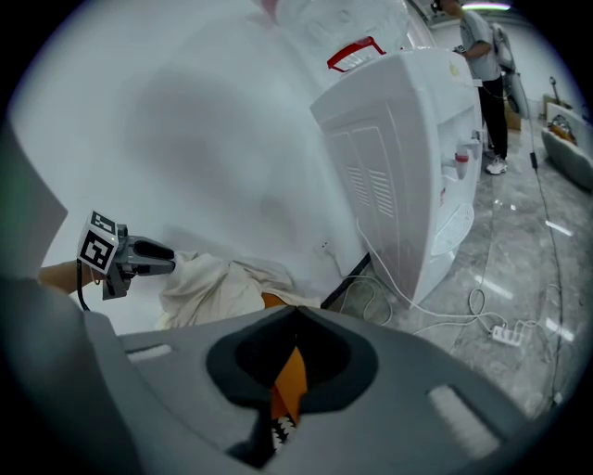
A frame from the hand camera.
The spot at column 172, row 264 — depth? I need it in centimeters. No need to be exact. 22 cm
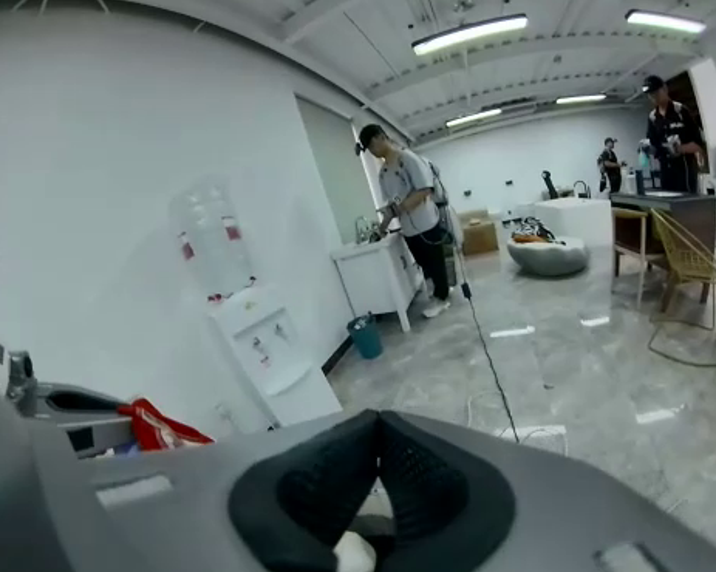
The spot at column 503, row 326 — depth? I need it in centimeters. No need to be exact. 141 cm
